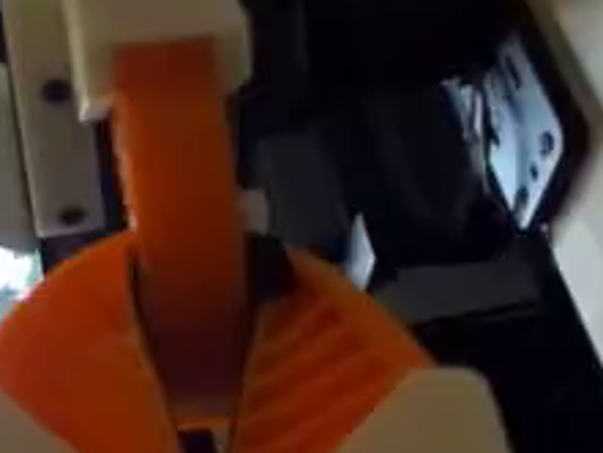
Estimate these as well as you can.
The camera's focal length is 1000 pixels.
Prompt: I'd like the distance from the camera to pixel [566, 17]. No need to be exact.
Response: 0.38m

Prompt: I'm checking: pixel [457, 405] further than 0.34m from the camera? Write 1 for yes and 0 for no.
Response: 0

Prompt: how far behind pixel [203, 159], depth-wise, is pixel [28, 94]? No need to be exact.
Response: 0.11m

Prompt: So how far away from us is pixel [28, 167] in this picture? No need to be exact.
Response: 0.27m

Prompt: How much is the distance from pixel [566, 17] to pixel [203, 159]? No need to be exact.
Response: 0.26m

